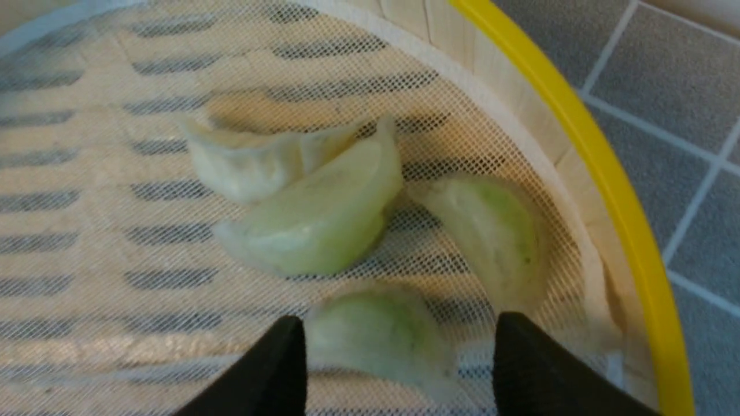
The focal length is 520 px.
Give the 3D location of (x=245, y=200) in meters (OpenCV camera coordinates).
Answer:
(-0.039, -0.005, 0.150)

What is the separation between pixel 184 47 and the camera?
0.568 feet

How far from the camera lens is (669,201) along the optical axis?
17.2 cm

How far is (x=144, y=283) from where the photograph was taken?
6.52 inches

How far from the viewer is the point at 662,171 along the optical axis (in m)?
0.173

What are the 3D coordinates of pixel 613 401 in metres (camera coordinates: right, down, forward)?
(0.035, 0.028, 0.079)

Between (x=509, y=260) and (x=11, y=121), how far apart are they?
172mm

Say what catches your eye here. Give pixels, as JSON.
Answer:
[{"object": "green dumpling", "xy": [376, 329]}, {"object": "mesh liner", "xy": [86, 173]}]

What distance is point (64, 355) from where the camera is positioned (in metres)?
0.167

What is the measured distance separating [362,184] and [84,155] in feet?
0.342

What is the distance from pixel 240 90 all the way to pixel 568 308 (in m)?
0.117

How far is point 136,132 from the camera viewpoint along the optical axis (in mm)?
173

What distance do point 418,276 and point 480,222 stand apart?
0.085 ft

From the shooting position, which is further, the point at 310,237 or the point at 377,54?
the point at 377,54

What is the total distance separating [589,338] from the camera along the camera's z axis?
0.432ft

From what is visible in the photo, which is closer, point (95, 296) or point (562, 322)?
point (562, 322)

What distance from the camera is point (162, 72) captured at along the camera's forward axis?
0.174 m
